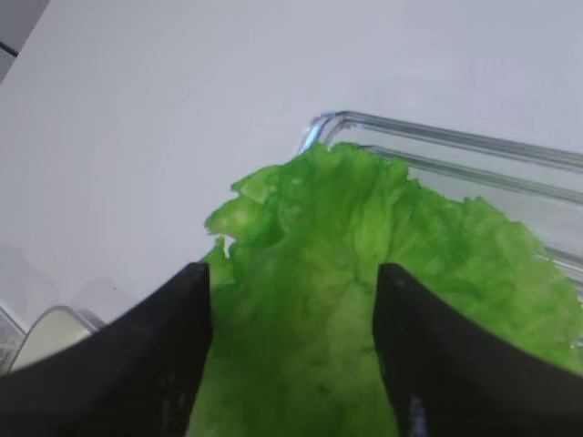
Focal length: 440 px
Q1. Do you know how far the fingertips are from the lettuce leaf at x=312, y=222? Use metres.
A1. Around 0.03 metres to the lettuce leaf at x=312, y=222.

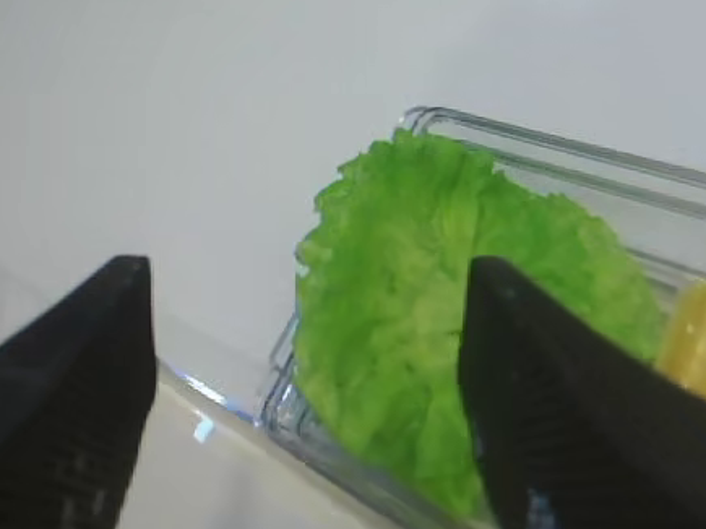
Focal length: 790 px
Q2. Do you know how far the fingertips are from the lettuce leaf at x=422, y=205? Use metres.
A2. Around 0.17 metres to the lettuce leaf at x=422, y=205.

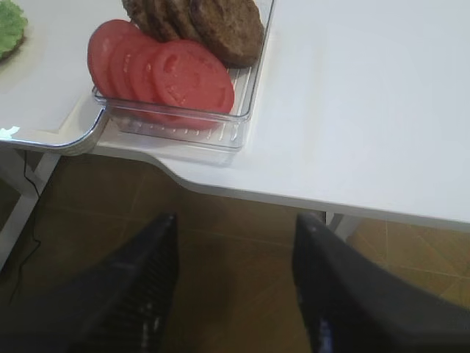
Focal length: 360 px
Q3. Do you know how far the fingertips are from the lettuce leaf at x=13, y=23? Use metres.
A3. Around 0.40 metres to the lettuce leaf at x=13, y=23.

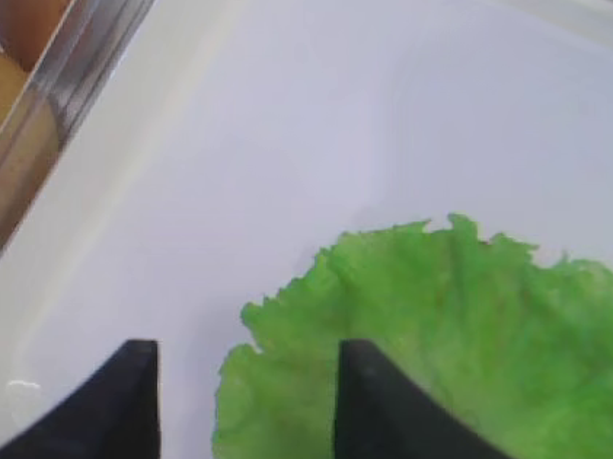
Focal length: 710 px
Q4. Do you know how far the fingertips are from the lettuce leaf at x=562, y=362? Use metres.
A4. Around 0.08 metres to the lettuce leaf at x=562, y=362.

